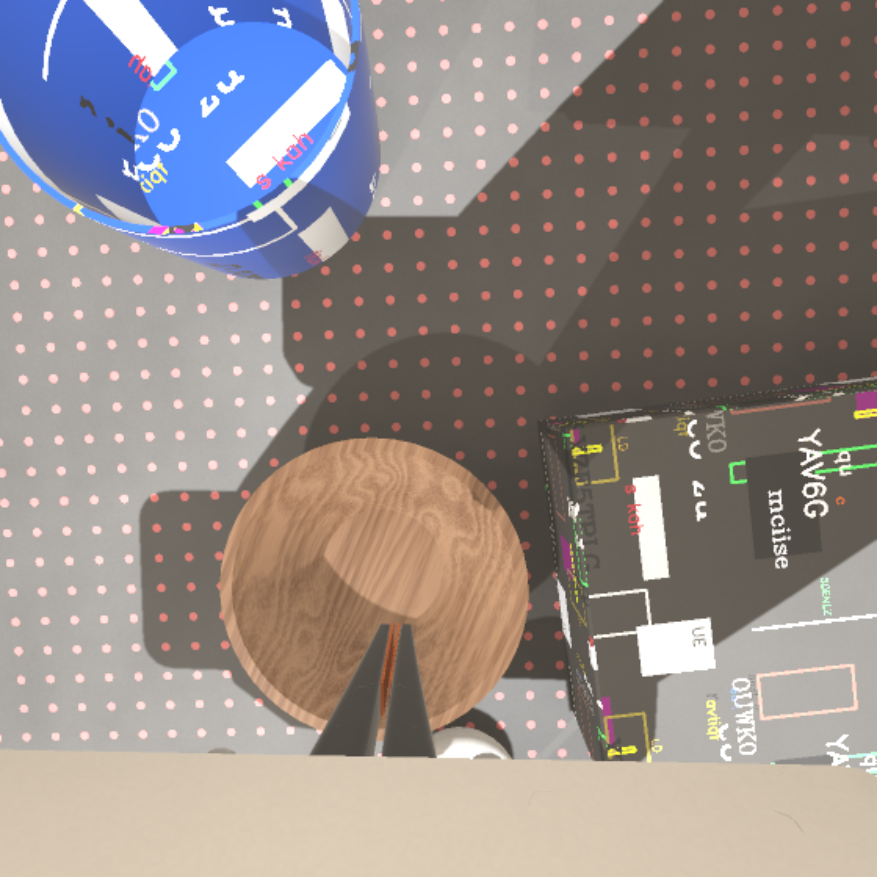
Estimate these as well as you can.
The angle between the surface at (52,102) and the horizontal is 87°.
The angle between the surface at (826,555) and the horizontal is 0°.
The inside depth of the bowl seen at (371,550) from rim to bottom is 23 millimeters.
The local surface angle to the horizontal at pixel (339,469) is 47°.
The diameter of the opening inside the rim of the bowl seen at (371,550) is 86 millimeters.
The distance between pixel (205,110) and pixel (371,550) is 154 millimeters.
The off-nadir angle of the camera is 4°.
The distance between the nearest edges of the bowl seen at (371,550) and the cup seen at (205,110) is 56 millimeters.
